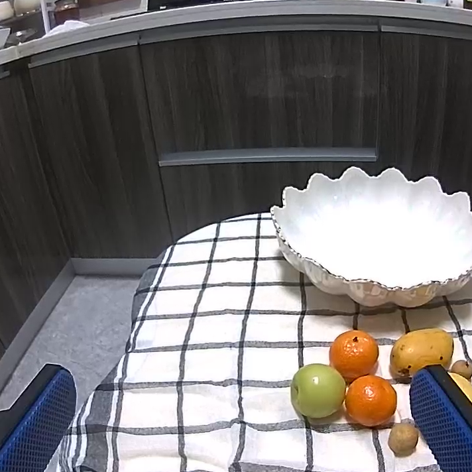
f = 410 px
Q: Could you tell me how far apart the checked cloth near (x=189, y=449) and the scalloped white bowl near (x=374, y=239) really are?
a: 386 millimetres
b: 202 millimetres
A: a
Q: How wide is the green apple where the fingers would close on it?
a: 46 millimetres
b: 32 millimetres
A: a
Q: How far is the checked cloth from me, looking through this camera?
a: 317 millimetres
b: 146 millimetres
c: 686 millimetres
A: a
